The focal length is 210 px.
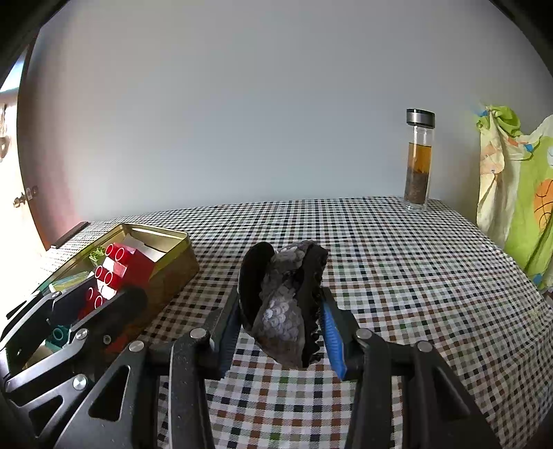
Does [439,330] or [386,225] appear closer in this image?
[439,330]

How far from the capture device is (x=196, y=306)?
0.21 m

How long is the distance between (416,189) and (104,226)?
2.618 ft

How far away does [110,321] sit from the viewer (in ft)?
0.24

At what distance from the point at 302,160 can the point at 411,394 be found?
44.0 centimetres

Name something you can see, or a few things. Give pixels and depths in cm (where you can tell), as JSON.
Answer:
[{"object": "glass tea bottle", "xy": [418, 159]}, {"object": "green patterned cloth", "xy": [518, 193]}, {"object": "brick", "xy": [117, 273], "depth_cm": 9.2}, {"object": "tin", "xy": [172, 263], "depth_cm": 22.1}]

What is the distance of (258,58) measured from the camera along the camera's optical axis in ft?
1.05

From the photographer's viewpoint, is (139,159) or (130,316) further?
(139,159)

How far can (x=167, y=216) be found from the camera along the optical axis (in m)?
0.46

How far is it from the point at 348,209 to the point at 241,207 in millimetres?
226

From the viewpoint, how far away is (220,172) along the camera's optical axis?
452 millimetres

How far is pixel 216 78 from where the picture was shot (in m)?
0.34

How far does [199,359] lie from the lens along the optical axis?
0.07 meters

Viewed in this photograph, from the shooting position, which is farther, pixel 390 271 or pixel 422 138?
pixel 422 138

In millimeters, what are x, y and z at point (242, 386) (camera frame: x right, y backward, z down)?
(-28, -134, 116)

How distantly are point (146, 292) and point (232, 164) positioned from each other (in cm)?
33.9

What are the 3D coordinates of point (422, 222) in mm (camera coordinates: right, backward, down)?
(276, -341, -30)

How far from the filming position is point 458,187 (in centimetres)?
41.0
